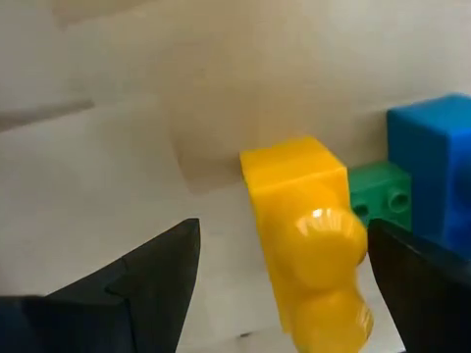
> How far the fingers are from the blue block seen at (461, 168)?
Estimated at 61 millimetres.
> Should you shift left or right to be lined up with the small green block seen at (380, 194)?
From what I can see, right.
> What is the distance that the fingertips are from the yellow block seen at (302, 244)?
Around 21 millimetres to the yellow block seen at (302, 244).
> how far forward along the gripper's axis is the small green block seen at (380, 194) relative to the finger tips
Roughly 17 millimetres ahead of the tips.
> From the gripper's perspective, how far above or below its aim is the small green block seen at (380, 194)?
Moving 8 millimetres up aligns it.
